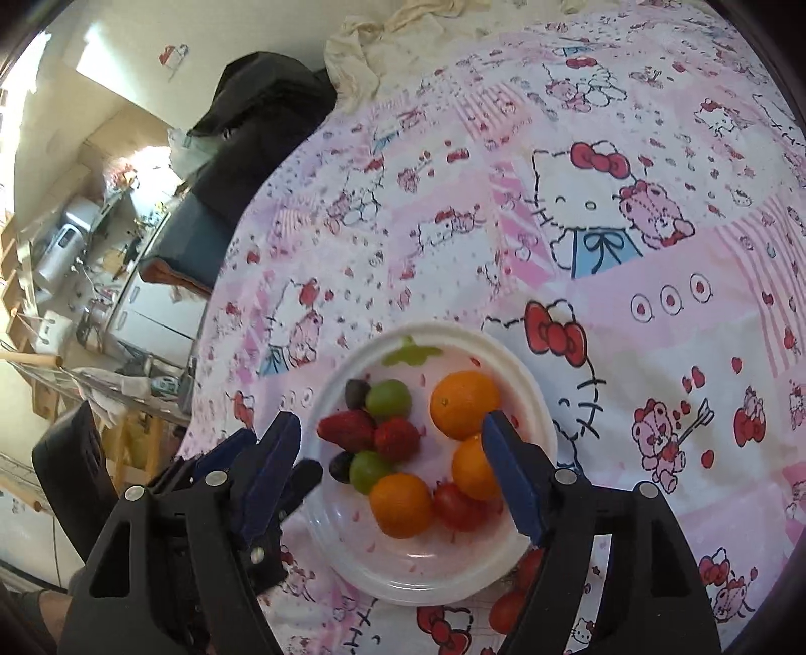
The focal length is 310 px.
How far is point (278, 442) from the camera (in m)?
0.093
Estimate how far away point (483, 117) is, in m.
0.286
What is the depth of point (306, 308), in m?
0.336
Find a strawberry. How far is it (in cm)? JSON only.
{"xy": [348, 428], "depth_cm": 21.9}
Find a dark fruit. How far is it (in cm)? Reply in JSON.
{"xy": [340, 465], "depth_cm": 22.1}
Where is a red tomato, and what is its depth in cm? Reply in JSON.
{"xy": [457, 510], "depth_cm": 15.7}
